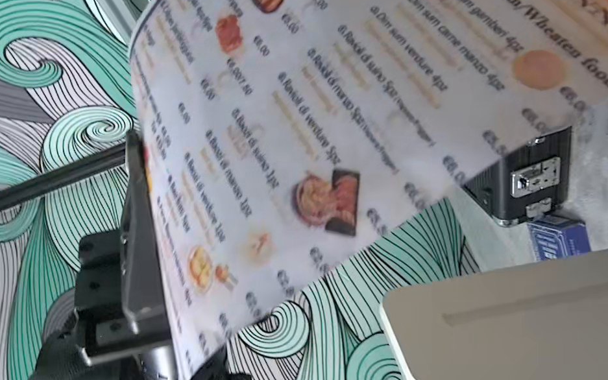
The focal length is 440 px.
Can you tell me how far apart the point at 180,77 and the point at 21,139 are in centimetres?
73.5

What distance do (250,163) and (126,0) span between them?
1.719 feet

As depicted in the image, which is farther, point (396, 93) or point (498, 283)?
point (498, 283)

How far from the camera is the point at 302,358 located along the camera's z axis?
73.9cm

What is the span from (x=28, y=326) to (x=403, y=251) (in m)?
0.716

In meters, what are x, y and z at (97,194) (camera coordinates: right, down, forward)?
(-0.424, 0.008, 0.836)

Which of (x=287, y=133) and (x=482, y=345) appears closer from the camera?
(x=287, y=133)

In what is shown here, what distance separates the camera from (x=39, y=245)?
0.811 metres

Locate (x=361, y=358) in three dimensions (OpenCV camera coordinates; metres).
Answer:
(0.090, 0.262, 0.738)

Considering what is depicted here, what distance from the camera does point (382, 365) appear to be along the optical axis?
0.734m

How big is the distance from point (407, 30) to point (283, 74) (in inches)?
1.66

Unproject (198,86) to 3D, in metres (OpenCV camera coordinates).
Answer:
(-0.042, -0.037, 0.167)

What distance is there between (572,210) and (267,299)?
0.376 meters

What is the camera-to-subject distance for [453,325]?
284 millimetres

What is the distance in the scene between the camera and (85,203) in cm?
83.2

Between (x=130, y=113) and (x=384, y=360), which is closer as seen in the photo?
(x=384, y=360)

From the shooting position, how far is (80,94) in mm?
698

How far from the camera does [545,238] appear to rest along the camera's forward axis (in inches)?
18.24

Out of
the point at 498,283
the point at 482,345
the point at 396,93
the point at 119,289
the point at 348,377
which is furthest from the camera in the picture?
the point at 348,377

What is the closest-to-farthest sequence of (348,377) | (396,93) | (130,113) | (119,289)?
(396,93), (119,289), (348,377), (130,113)

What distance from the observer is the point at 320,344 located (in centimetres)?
74.5

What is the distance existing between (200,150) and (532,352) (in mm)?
233

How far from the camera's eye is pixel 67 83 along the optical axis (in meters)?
0.667
